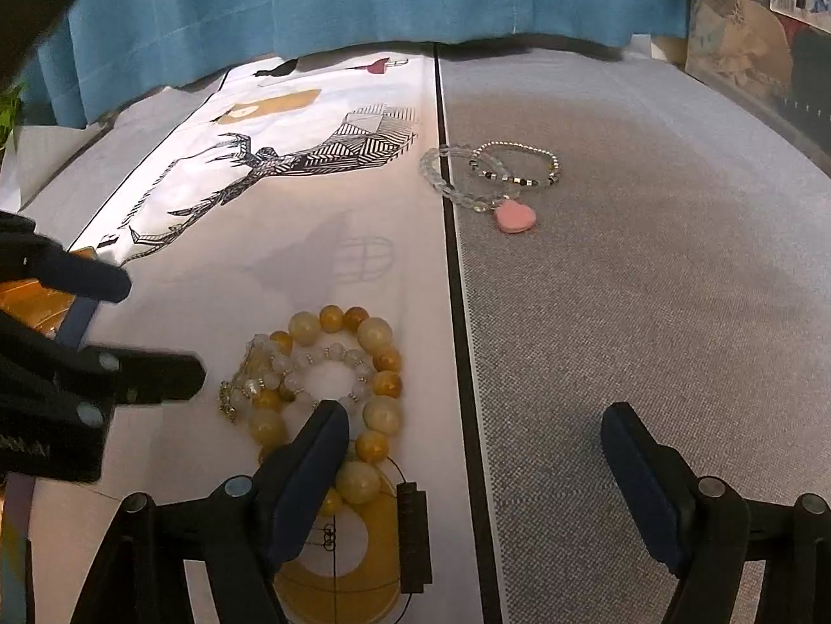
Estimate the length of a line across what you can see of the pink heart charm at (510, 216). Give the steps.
Actual size ≈ 2.1 cm
Edges: (493, 216), (536, 216)
Size in pixels = 536 − 493 = 43 px
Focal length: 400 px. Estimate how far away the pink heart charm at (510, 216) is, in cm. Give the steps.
Depth = focal length × actual size ÷ size in pixels = 400 × 2.1 ÷ 43 = 19.5 cm
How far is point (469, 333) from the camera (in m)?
0.145
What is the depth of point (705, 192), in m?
0.217
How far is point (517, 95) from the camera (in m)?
0.323
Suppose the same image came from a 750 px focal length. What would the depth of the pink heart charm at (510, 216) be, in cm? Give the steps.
Depth = focal length × actual size ÷ size in pixels = 750 × 2.1 ÷ 43 = 36.6 cm
